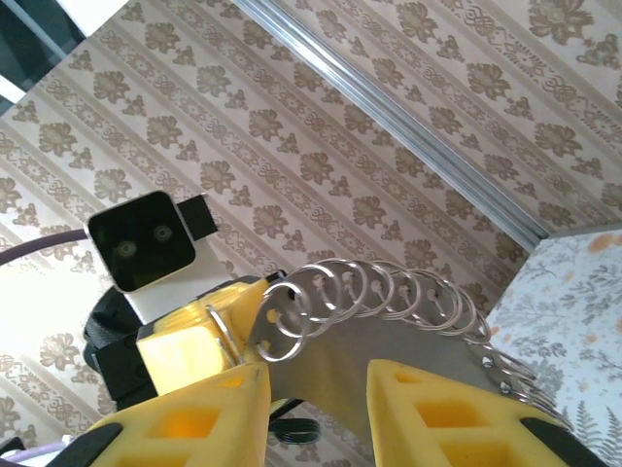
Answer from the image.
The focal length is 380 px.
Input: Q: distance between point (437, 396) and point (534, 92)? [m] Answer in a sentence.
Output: The distance separating point (437, 396) and point (534, 92) is roughly 0.574 meters.
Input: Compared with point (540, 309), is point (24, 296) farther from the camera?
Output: yes
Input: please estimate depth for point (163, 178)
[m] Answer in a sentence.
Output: Point (163, 178) sits 0.729 meters from the camera.
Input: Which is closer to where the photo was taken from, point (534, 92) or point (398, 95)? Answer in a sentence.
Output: Out of point (534, 92) and point (398, 95), closest to the camera is point (534, 92).
